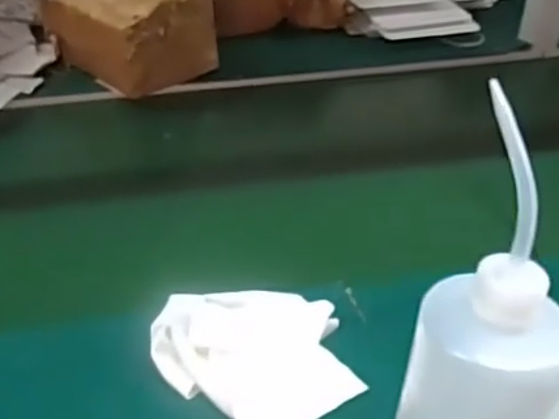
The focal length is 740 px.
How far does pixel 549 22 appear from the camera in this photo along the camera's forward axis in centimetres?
101.9

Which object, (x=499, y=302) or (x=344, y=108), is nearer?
(x=499, y=302)

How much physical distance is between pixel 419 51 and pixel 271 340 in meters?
0.627

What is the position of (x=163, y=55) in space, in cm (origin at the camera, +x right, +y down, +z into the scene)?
(-13.6, -18.1, 84.9)

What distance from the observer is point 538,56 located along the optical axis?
1034mm

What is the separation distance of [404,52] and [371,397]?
0.634 metres

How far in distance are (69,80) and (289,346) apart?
52.9cm

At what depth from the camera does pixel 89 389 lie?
1.590 ft

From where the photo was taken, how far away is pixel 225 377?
0.514 meters

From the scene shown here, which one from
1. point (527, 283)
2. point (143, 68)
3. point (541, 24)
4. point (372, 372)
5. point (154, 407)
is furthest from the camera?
point (541, 24)

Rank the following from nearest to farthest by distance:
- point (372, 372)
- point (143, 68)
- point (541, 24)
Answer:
point (372, 372)
point (143, 68)
point (541, 24)

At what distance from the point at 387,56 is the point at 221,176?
287mm

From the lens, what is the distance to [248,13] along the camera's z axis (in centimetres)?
100.6

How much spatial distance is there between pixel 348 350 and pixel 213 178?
0.519 meters

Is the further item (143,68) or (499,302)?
(143,68)

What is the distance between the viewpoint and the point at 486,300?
374 mm

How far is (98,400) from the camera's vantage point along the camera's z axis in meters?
0.480

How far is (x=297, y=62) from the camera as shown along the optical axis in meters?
1.048

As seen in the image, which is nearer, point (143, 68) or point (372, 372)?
point (372, 372)

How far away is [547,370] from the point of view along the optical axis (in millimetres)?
371

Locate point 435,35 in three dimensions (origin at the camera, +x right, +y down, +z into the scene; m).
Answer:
(0.215, -0.243, 1.048)

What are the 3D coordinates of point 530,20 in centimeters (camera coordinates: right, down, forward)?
(33.8, -25.7, 103.3)

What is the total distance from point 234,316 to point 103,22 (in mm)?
438
